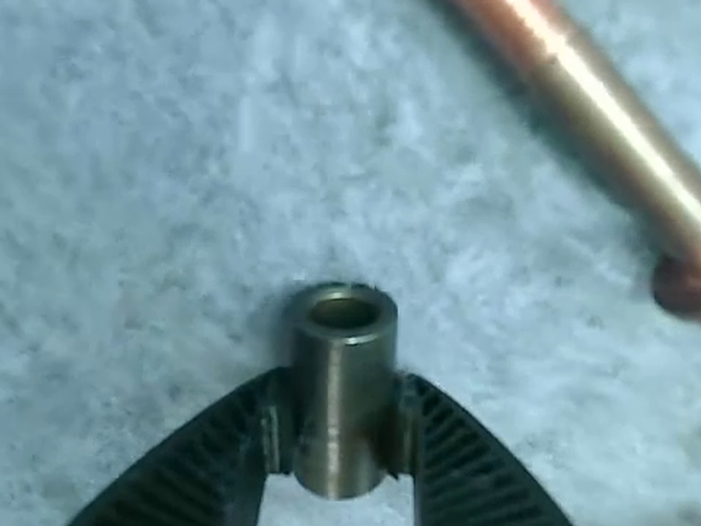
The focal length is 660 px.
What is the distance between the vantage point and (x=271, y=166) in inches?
4.00

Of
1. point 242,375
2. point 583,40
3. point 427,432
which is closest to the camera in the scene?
point 583,40

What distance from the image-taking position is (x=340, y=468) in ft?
0.368

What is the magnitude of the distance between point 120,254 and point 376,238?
0.045 meters

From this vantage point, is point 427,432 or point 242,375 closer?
point 427,432

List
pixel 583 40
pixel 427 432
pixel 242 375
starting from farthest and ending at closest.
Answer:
pixel 242 375 > pixel 427 432 > pixel 583 40

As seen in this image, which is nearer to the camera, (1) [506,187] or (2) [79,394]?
(1) [506,187]

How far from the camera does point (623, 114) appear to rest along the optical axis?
0.273 feet

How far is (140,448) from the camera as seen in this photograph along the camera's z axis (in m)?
0.142

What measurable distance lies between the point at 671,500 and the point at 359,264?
79 millimetres

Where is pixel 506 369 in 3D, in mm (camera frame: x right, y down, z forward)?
(28, 19, 117)

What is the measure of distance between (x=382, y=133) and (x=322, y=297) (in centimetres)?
2.9

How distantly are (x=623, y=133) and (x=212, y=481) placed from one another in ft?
0.241

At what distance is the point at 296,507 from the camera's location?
0.480 feet

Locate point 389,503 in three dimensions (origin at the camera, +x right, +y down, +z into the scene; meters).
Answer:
(0.008, 0.052, 0.141)

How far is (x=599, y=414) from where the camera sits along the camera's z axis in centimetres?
11.9

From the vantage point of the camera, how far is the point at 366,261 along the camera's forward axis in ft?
0.356

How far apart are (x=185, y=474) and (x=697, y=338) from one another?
8.4 cm

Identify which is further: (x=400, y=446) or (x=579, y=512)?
(x=579, y=512)

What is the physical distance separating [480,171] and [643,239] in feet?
0.088

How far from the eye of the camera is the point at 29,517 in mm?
162

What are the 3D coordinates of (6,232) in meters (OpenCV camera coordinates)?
(-0.060, -0.005, 0.116)

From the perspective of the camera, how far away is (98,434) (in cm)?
14.2
